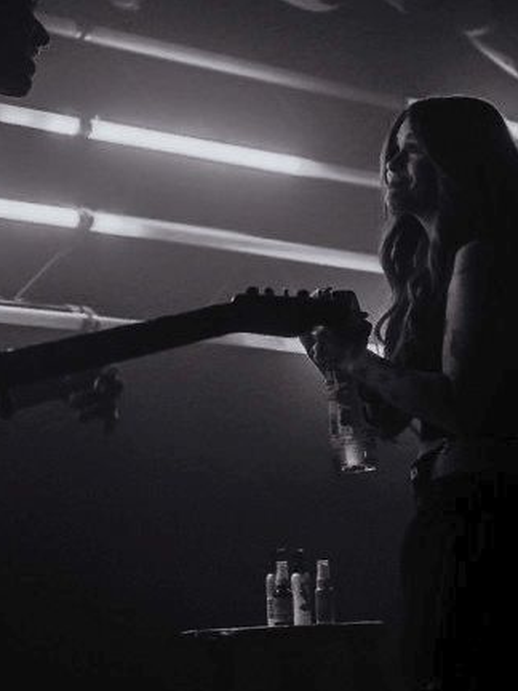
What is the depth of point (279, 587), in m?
5.03
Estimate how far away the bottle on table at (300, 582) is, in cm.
524.2
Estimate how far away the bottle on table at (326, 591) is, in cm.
518.8
